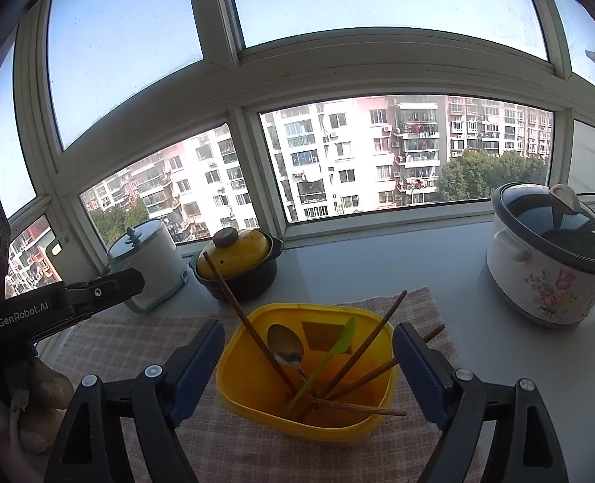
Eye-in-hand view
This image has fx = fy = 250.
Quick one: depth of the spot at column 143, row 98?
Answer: 40.6 cm
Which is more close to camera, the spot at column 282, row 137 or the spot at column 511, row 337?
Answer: the spot at column 511, row 337
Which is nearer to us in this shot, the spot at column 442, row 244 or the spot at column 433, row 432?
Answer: the spot at column 433, row 432
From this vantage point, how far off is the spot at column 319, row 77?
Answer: 37.8 cm
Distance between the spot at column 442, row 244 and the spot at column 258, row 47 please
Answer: 57.2 cm
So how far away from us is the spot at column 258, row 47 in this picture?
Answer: 39.1 cm
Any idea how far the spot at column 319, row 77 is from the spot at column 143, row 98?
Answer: 38.6 cm
